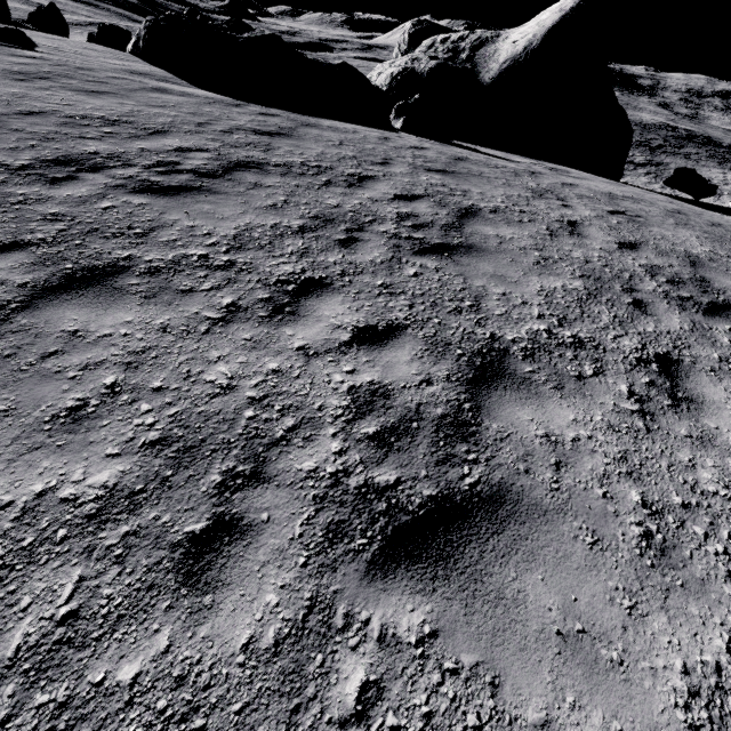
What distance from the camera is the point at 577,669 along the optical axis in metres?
1.93

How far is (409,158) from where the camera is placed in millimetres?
8797

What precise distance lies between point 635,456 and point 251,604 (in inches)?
122

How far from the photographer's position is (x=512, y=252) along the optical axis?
5648 millimetres

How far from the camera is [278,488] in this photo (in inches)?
95.0

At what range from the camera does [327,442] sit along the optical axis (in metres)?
2.72

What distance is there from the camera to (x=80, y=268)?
12.4 feet

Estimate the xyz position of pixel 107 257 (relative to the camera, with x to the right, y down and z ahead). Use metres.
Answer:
(-2.81, -1.18, 3.99)

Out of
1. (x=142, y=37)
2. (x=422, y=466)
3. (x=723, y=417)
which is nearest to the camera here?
(x=422, y=466)

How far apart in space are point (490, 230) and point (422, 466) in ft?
16.2

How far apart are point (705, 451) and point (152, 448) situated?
4.49 metres

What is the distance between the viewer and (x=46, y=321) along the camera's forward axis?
318cm

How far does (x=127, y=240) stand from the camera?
429 centimetres

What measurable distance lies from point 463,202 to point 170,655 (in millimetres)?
7417

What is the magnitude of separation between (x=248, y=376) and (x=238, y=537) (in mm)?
1315

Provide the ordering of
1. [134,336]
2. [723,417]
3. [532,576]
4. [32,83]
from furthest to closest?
1. [32,83]
2. [723,417]
3. [134,336]
4. [532,576]

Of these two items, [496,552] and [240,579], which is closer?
[240,579]

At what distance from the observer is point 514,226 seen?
6465 millimetres

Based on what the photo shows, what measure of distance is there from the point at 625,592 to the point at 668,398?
229 cm

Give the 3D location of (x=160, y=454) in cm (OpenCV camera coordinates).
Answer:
(-138, 60, 247)

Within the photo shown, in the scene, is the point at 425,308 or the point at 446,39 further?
the point at 446,39

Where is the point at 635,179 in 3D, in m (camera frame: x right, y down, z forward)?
(28.08, -19.30, 38.00)

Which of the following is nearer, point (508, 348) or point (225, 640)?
point (225, 640)
